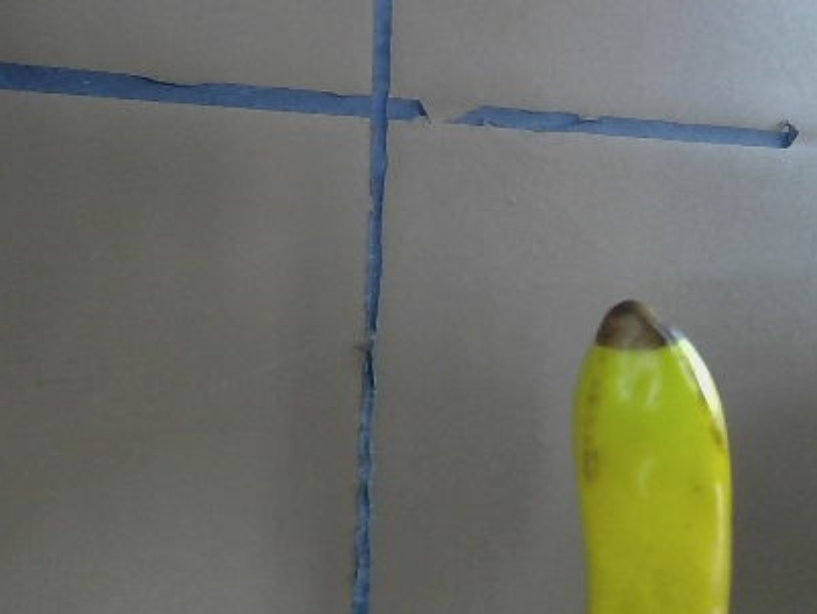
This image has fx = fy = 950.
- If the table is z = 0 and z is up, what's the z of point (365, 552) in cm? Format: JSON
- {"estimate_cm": 0.0}
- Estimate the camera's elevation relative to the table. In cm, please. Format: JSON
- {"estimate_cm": 36.3}
